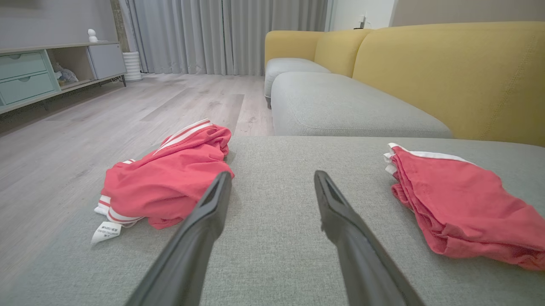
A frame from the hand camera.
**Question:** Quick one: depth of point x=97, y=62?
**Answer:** Around 2093 mm.

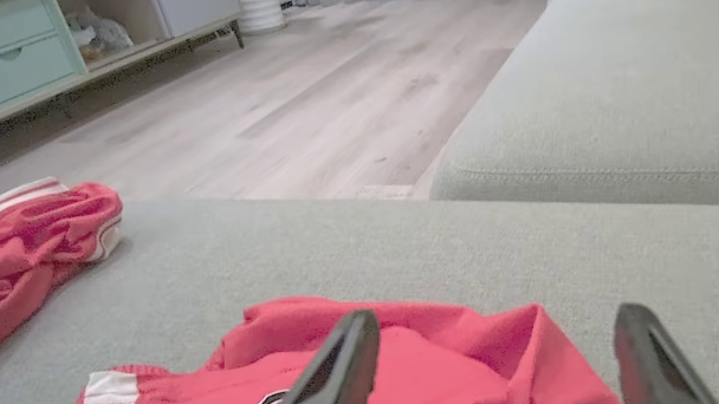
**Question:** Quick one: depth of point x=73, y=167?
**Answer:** Around 2100 mm.

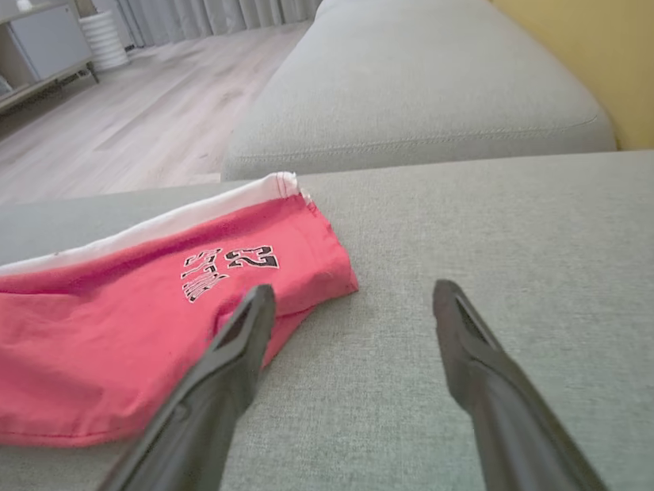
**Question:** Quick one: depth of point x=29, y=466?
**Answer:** Around 197 mm.

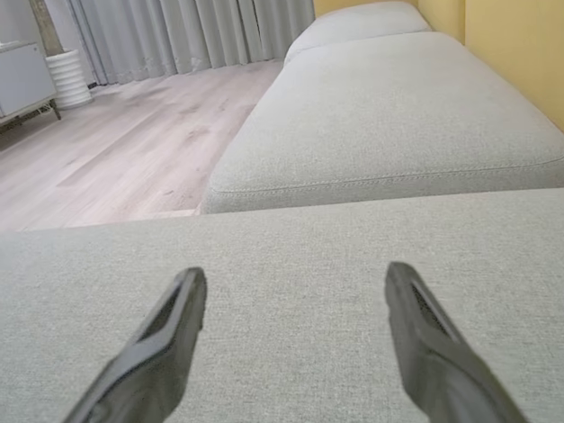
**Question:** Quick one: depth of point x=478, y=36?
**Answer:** Around 1302 mm.

